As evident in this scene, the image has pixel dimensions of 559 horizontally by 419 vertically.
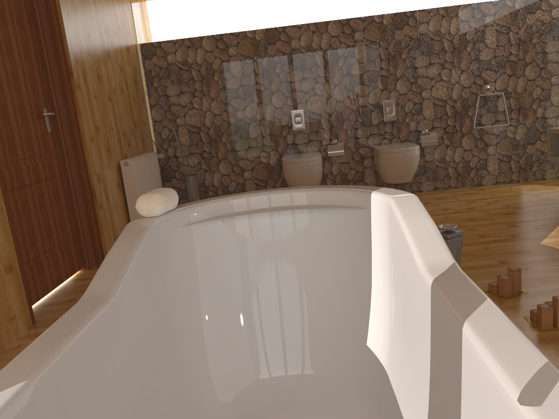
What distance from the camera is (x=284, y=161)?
14.3 feet

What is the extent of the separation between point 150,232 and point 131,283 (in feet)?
0.72

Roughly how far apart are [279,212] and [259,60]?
10.6 ft

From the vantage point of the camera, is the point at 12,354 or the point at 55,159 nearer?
the point at 12,354

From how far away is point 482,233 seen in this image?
3.28 metres

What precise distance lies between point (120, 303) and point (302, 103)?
3.78 metres

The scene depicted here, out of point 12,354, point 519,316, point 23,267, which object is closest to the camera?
point 519,316

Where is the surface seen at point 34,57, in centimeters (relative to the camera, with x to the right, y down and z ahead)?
(-155, -97, 307)

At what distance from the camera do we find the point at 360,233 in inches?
61.8

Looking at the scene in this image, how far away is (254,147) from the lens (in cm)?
478

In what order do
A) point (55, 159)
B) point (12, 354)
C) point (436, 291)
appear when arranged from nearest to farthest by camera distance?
point (436, 291)
point (12, 354)
point (55, 159)

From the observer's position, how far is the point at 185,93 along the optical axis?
15.4ft

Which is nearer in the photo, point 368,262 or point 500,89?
point 368,262

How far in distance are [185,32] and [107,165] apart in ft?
5.52

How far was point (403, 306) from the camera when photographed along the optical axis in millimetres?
1284

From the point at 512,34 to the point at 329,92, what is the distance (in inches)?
68.8

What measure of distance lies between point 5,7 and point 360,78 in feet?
9.71

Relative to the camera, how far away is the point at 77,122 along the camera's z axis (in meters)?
3.29

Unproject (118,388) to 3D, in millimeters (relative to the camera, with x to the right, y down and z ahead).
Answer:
(-356, 396, 1070)

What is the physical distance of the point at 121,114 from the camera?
4.04m

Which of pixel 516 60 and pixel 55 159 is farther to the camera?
pixel 516 60

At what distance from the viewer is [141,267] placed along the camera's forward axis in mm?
1308

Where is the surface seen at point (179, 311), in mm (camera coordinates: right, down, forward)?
(-315, 322, 1521)
